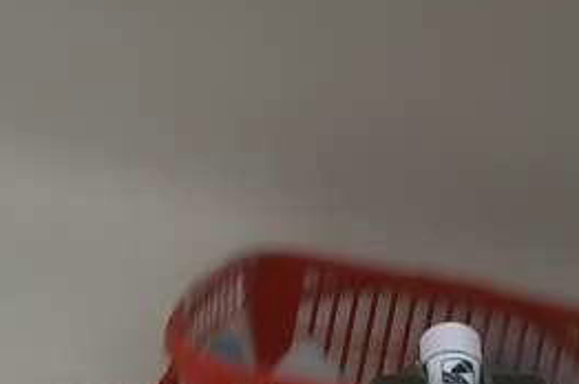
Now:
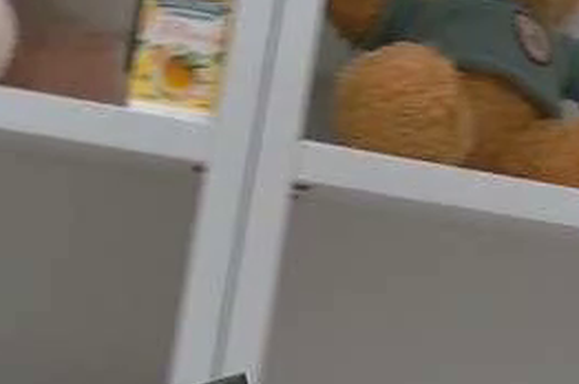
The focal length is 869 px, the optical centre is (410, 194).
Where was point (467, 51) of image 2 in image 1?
out of view
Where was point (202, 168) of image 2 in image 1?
out of view
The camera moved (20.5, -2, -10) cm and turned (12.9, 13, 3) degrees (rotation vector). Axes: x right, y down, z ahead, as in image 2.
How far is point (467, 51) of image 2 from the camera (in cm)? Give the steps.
In image 1: out of view, so can't triangulate
Depth by eye ≈ 50.9 cm
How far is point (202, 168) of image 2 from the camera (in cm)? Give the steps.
In image 1: out of view, so can't triangulate
Depth by eye ≈ 39.2 cm
